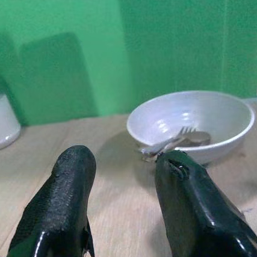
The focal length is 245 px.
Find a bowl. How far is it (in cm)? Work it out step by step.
Location: (192, 120)
Opposite edges: (141, 104), (243, 138)
Size in the image = sqrt((243 - 141)**2 + (138 - 104)**2) = 108 px
Physical size ~ 14.2 cm
Depth = focal length * physical size / size in the image = 245 * 14.2 / 108 = 32.2 cm
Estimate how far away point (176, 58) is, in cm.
40.1
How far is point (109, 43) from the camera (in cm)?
41.0
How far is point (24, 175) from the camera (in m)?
0.38
